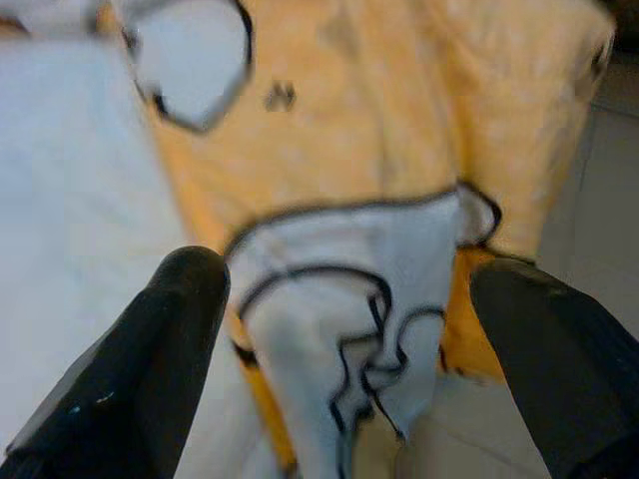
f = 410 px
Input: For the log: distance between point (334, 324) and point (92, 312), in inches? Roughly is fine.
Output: 4in
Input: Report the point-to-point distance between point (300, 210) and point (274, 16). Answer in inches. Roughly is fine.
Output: 5in
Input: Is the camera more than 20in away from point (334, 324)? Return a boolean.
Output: false
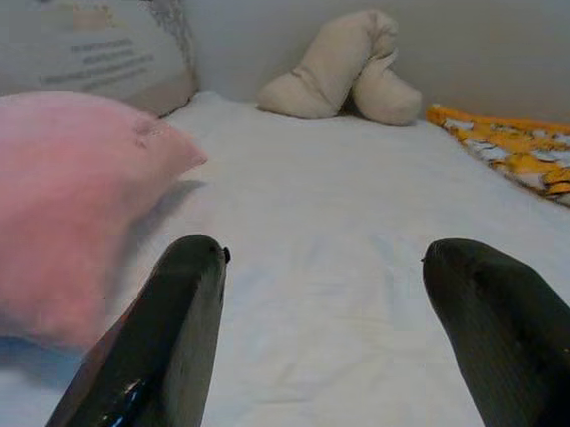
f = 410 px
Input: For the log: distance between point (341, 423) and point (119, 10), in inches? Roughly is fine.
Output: 35in
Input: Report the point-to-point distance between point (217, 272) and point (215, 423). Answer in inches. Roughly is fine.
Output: 9in
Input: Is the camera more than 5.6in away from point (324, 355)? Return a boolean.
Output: true
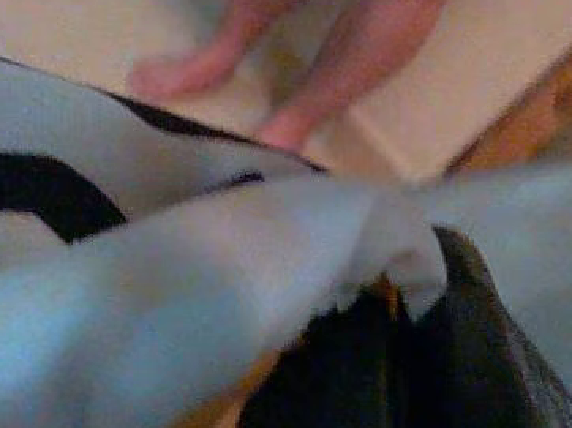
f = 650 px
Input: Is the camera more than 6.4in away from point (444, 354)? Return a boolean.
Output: false
